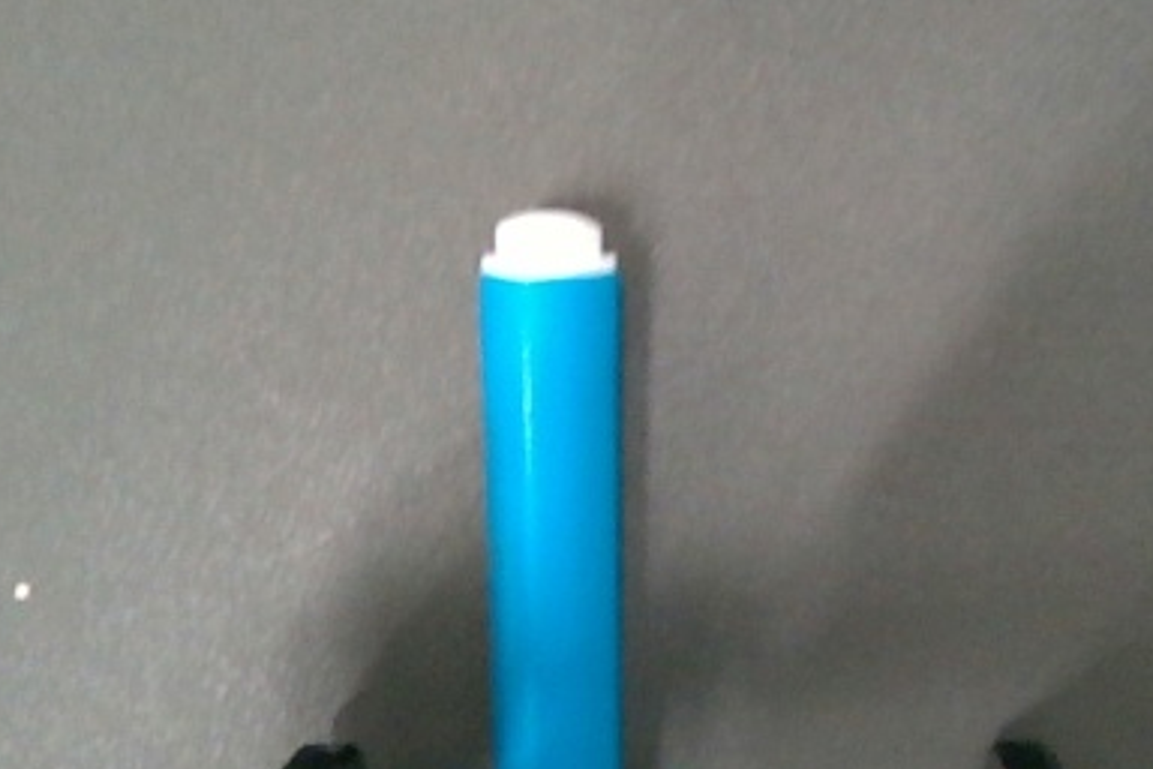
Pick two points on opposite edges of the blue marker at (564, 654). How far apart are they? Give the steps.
Physical size ≈ 1.4 cm
Edges: (494, 656), (620, 653)
Apparent size = √((620 − 494)² + (656 − 653)²) = 126 px
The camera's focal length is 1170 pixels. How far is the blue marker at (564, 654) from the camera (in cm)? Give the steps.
Depth = focal length × physical size / apparent size = 1170 × 1.4 / 126 = 13.0 cm
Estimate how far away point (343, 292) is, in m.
0.14
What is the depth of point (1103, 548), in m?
0.14
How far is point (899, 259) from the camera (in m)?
0.13
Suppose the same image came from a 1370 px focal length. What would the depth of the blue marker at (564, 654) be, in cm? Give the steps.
Depth = focal length × physical size / apparent size = 1370 × 1.4 / 126 = 15.2 cm
